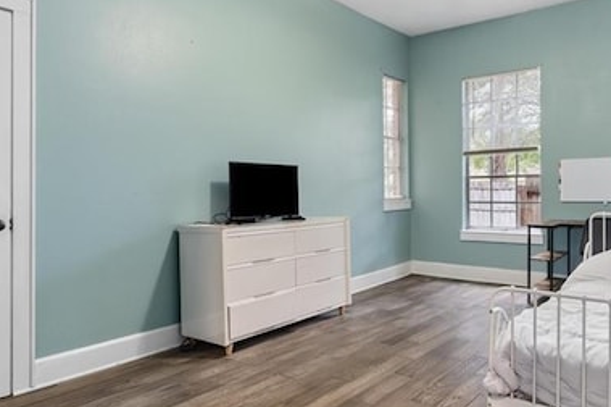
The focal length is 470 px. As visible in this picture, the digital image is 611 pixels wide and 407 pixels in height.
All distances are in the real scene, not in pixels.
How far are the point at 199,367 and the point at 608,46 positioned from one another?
15.1ft

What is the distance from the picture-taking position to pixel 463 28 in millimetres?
5258

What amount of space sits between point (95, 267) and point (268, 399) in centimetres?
135

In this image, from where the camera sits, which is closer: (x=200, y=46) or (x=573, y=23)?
(x=200, y=46)

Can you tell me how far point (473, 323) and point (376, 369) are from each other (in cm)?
119

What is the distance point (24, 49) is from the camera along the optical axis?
2.73 m

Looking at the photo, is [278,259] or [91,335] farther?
[278,259]

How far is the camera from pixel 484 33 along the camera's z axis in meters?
5.10

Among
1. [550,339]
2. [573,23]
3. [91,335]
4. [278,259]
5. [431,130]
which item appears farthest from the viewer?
[431,130]

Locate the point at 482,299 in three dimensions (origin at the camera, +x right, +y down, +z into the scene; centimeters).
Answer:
(172, 92, 437)

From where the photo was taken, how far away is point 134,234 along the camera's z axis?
10.5ft

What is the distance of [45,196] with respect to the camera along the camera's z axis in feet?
9.27

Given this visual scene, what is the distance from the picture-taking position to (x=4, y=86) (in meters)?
2.67

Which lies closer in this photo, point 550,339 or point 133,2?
point 550,339

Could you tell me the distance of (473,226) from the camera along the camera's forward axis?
535 cm

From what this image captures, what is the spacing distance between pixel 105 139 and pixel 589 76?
4393 mm

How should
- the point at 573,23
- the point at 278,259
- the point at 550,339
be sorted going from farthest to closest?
the point at 573,23
the point at 278,259
the point at 550,339

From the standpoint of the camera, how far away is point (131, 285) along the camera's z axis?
10.5 ft

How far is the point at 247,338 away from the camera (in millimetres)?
3524

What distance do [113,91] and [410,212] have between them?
3786 mm

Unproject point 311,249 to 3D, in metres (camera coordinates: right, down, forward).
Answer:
(0.07, 0.37, 3.85)

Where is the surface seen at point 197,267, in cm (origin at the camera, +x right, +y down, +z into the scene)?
(-72, 43, 332)

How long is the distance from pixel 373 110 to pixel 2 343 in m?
3.91
